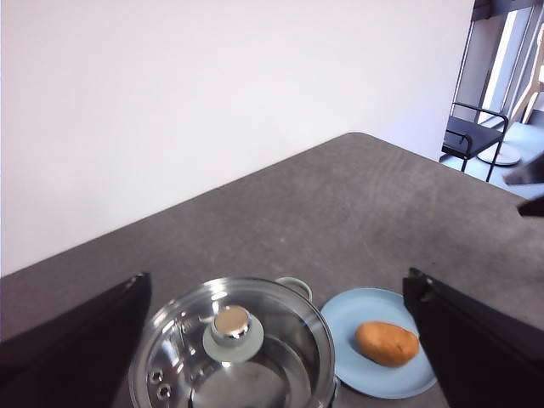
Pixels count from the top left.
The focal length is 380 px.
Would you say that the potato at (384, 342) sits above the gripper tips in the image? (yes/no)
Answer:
no
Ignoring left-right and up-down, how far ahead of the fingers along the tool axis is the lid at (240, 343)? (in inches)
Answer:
~9.4 inches
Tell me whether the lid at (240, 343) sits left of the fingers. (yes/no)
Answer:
yes
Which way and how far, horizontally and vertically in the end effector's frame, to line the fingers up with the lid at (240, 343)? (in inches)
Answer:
left 1.6 inches / down 8.6 inches
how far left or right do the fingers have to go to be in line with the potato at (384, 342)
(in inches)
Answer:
right 1.1 inches
